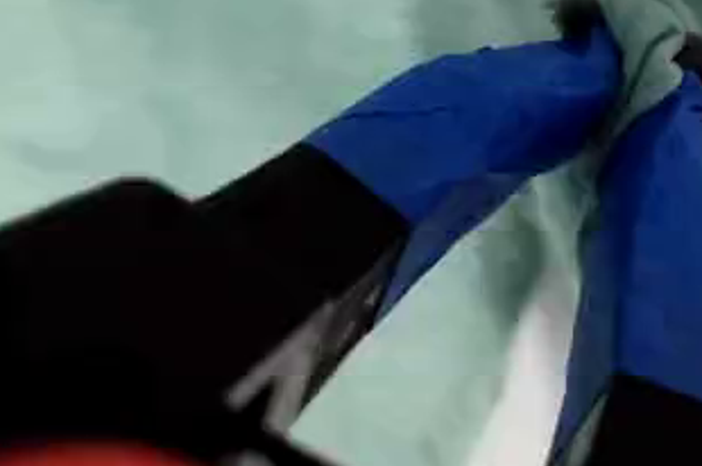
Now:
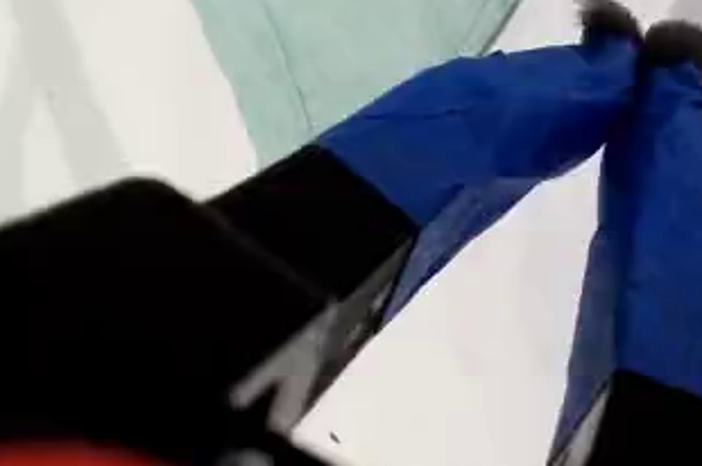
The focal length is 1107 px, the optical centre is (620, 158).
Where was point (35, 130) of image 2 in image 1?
out of view
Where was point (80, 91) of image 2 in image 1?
out of view
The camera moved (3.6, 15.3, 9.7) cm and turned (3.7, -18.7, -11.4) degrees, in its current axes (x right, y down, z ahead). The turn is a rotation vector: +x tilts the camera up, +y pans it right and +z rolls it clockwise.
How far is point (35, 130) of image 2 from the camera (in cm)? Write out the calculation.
Same point in image 1: out of view, so can't triangulate
Depth by eye ≈ 45.2 cm
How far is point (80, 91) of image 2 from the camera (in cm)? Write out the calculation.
Same point in image 1: out of view, so can't triangulate
Depth by eye ≈ 42.6 cm
